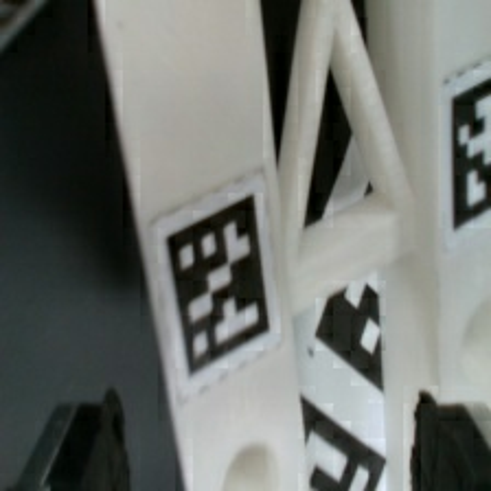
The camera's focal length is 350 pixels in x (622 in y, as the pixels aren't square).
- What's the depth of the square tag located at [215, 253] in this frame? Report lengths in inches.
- Around 3.0 in
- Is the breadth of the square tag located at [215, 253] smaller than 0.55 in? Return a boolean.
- False
